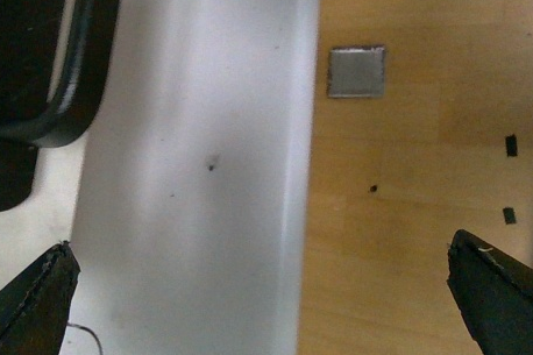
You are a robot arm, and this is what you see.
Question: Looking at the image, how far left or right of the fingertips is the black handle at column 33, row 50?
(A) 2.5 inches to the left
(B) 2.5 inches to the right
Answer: (A)

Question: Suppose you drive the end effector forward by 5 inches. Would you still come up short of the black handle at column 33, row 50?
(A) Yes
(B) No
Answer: (B)

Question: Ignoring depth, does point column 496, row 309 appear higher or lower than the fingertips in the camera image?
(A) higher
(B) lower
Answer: (B)

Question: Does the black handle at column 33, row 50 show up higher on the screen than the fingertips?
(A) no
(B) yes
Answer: (B)

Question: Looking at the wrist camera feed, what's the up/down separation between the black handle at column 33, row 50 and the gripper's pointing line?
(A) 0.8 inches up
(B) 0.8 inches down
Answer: (A)

